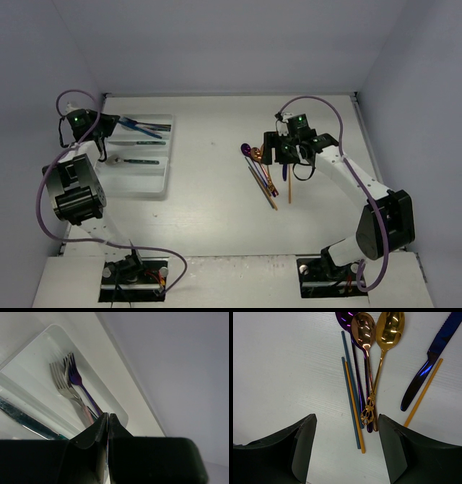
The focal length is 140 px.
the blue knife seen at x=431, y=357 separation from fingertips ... 17.0 centimeters
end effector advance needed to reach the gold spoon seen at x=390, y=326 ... 13.3 centimeters
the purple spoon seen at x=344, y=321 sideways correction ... left 0.5 centimeters
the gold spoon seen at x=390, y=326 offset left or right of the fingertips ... right 6.5 centimeters
